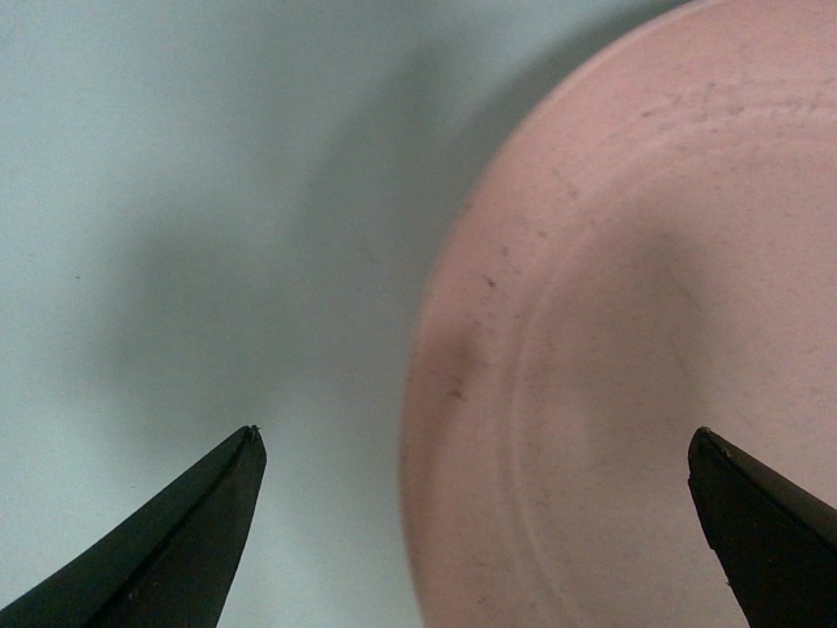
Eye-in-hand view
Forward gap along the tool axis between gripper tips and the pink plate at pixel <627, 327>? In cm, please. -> 4.5
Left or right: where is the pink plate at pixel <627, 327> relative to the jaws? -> right
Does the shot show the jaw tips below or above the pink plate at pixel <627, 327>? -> below
